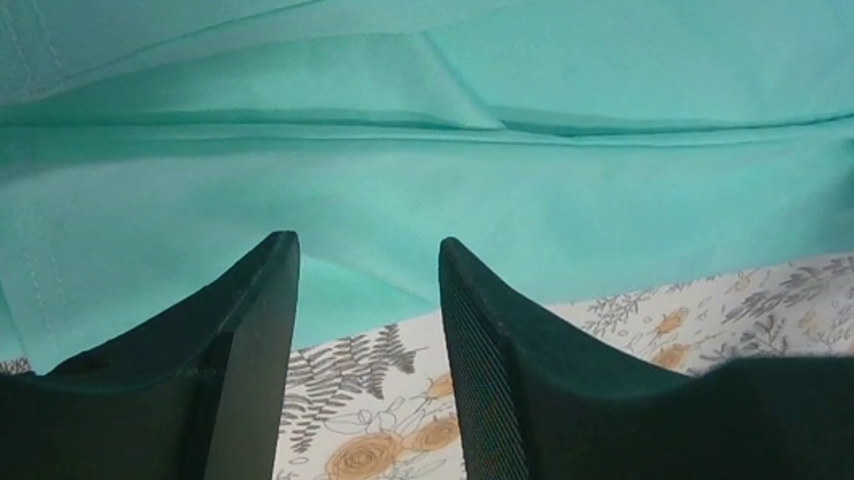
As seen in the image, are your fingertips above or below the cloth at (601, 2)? below
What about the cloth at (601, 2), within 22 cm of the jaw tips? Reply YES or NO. YES
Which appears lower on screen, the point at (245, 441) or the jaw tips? the point at (245, 441)
